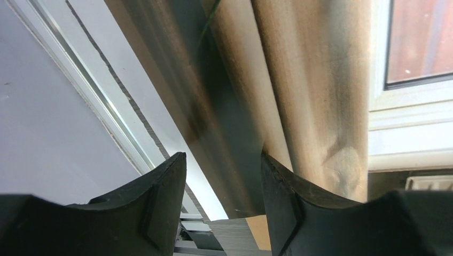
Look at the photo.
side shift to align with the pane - right by 8.4 centimeters
